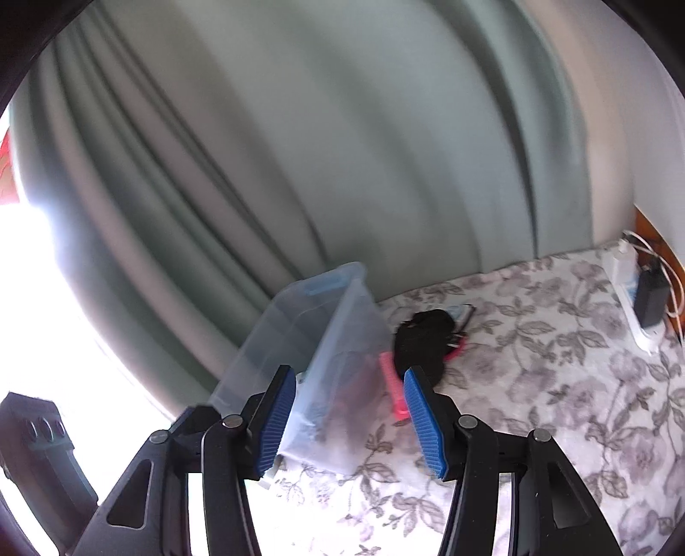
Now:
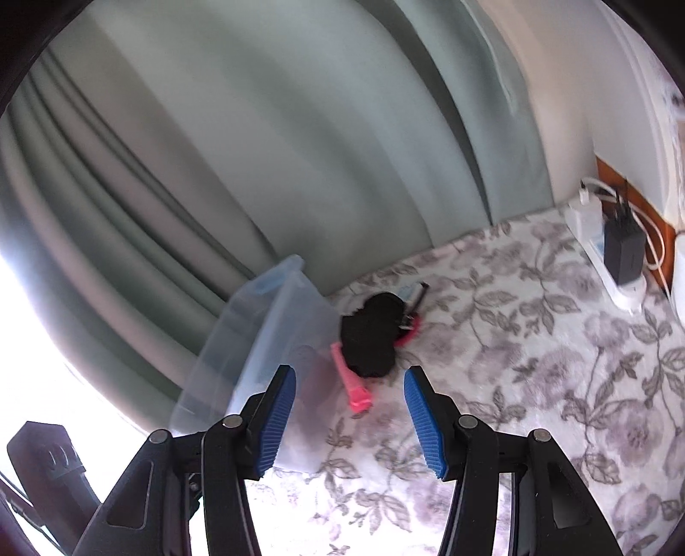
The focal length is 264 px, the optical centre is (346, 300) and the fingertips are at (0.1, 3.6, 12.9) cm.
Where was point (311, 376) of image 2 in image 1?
[355, 382]
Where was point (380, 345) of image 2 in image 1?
[431, 359]
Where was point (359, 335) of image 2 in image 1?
[413, 348]
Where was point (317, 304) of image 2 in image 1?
[371, 312]
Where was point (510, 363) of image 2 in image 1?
[545, 387]
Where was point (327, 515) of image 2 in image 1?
[360, 516]
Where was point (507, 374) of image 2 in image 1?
[542, 396]
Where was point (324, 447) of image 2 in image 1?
[363, 451]
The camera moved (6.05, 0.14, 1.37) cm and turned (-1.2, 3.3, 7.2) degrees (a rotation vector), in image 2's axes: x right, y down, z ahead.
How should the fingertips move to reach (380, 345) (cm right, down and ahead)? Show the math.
Same point in image 1: (431, 359)
Lens distortion: too large to triangulate
Depth ≈ 32.1 cm
Right of the camera ≈ 4.3 cm
Down from the camera ≈ 5.6 cm
From the fingertips = (right, down, depth) - fingertips = (4.3, 5.6, 32.1) - (0.1, 3.6, 12.9) = (4.2, 2.0, 19.2) cm
Would closing now pinch that exact spot? no
